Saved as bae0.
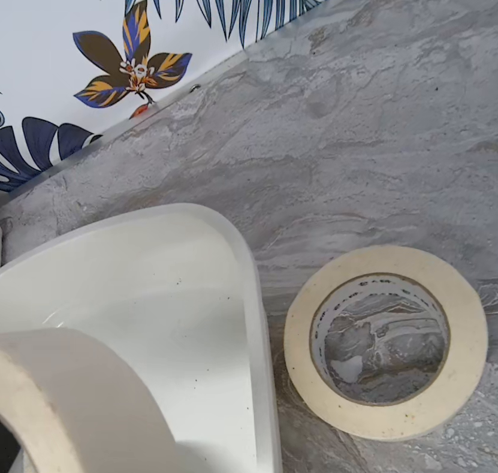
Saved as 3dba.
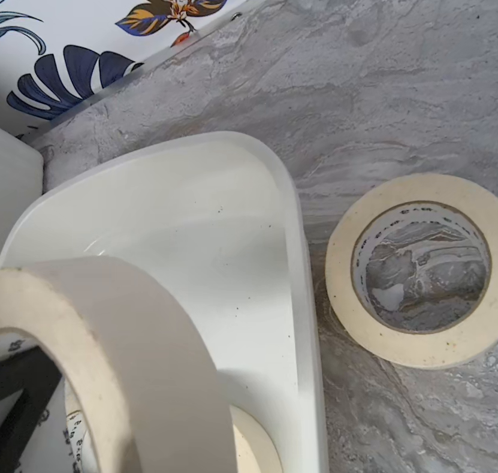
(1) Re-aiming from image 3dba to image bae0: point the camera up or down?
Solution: up
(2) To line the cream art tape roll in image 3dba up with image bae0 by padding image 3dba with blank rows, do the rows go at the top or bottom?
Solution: top
